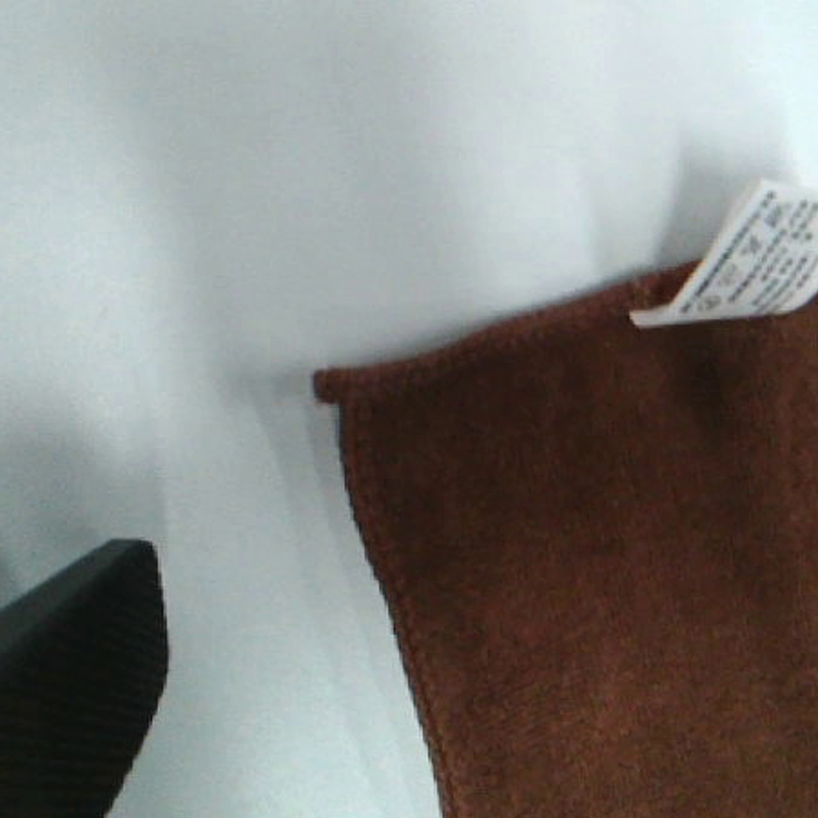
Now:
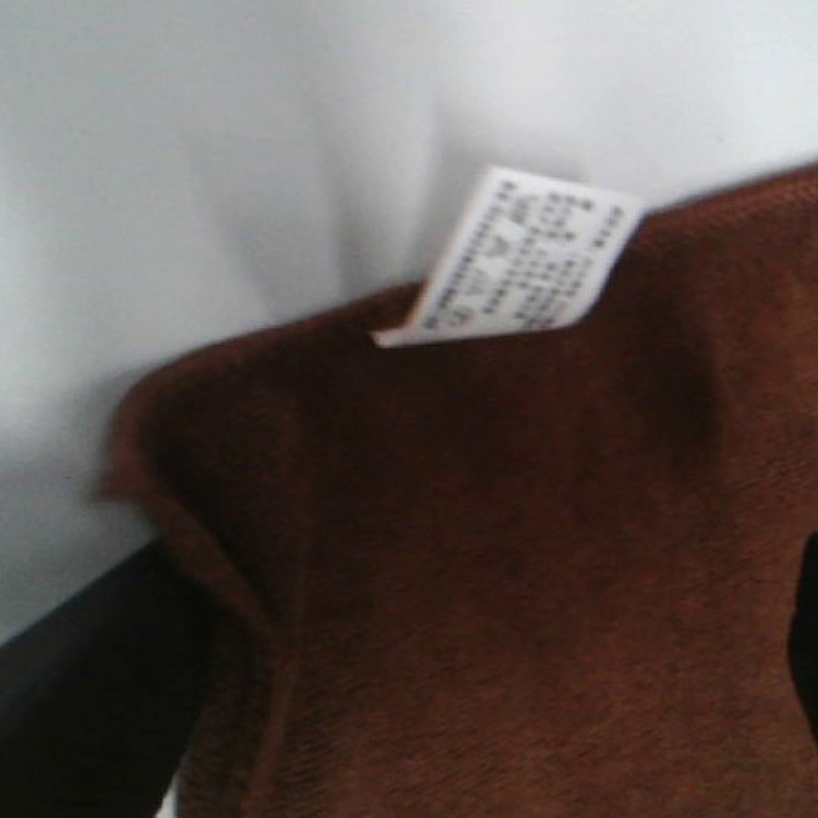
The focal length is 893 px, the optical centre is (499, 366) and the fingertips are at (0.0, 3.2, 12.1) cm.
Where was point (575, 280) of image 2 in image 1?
[805, 273]
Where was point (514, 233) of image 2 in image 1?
[766, 234]
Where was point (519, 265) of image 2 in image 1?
[764, 261]
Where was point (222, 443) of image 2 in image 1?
[506, 402]
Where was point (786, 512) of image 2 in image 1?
out of view
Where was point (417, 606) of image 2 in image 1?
[660, 549]
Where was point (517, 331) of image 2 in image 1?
[749, 315]
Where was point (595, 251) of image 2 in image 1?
out of view
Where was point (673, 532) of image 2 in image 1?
out of view
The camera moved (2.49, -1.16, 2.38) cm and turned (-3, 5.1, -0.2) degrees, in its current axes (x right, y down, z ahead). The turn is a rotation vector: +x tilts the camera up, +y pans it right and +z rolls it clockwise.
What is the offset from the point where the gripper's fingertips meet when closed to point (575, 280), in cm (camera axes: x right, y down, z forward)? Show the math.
Match in image 1: (805, 273)
Lens distortion: small
Corrected for the turn = (805, 273) rotated by (3, -5.1, 0.2) degrees = (721, 229)
Shift in x = 721 - 575 = 146 px
Pixels from centre = 721 - 499 = 222 px
Depth = (focal length * move right - pixels from centre * move ahead) / shift = (893 * 2.49 - 222 * 2.38) / 146 = (2223.57 - 528.36) / 146 = 1695.21 / 146 = 11.6 cm
Right of the camera = (x - centre x) * depth / focal length = (575 - 499) * 11.6 / 893 = 1.0 cm
Down from the camera = (y - centre y) * depth / focal length = (280 - 366) * 11.6 / 893 = -1.1 cm
Offset = (right, down, depth) - fingertips = (1.0, -1.1, 11.6) - (0.0, 3.2, 12.1) = (1.0, -4.3, -0.5) cm
Is that point where the fingertips would close? no
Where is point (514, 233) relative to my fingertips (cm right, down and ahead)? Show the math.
Match in image 1: (766, 234)
Lens distortion: small
Corrected for the turn = (766, 234) rotated by (3, -5.1, 0.2) degrees = (684, 190)
Shift in x = 684 - 514 = 170 px
Pixels from centre = 684 - 499 = 185 px
Depth = (focal length * move right - pixels from centre * move ahead) / shift = (893 * 2.49 - 185 * 2.38) / 170 = (2223.57 - 440.3) / 170 = 1783.27 / 170 = 10.5 cm
Right of the camera = (x - centre x) * depth / focal length = (514 - 499) * 10.5 / 893 = 0.2 cm
Down from the camera = (y - centre y) * depth / focal length = (233 - 366) * 10.5 / 893 = -1.6 cm
Offset = (right, down, depth) - fingertips = (0.2, -1.6, 10.5) - (0.0, 3.2, 12.1) = (0.2, -4.8, -1.6) cm
Is that point where the fingertips would close? no
